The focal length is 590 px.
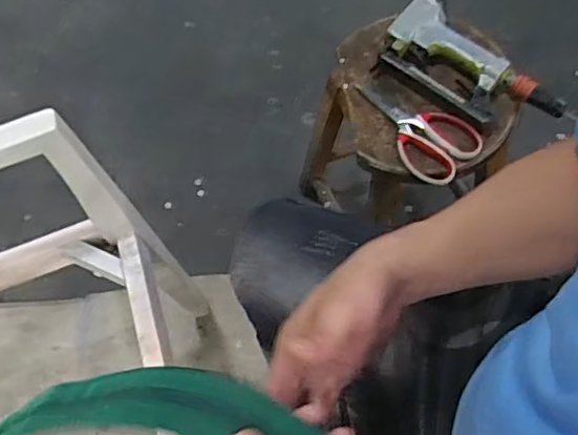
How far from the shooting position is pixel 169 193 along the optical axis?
125.6 cm

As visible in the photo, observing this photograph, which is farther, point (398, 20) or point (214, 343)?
point (214, 343)

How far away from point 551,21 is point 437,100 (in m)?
0.78

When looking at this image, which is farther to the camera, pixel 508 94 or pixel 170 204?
pixel 170 204

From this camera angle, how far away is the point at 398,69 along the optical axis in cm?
79.8

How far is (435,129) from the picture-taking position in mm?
771

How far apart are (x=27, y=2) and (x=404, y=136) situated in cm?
120.0

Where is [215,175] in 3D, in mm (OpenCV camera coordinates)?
(-159, -90, 1282)

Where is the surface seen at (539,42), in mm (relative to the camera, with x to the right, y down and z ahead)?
(556, -387, 1305)

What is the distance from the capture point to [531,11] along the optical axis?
1.39 m

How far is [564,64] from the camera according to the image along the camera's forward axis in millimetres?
1283

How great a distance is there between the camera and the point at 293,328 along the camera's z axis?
0.41 metres

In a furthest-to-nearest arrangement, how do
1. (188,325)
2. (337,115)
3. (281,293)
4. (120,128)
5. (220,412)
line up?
(120,128)
(188,325)
(337,115)
(281,293)
(220,412)

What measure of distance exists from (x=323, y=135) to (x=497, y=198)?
53.3 cm

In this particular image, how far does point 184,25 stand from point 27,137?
3.107 ft

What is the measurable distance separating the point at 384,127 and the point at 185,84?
2.007 ft

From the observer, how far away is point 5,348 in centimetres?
116.3

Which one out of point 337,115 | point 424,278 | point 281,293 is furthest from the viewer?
point 337,115

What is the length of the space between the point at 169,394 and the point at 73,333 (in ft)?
2.90

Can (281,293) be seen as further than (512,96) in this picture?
No

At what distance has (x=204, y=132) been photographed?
4.173 feet

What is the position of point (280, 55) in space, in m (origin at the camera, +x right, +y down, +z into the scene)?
(-0.019, -0.374, 1.369)

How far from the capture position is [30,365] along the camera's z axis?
3.761 feet
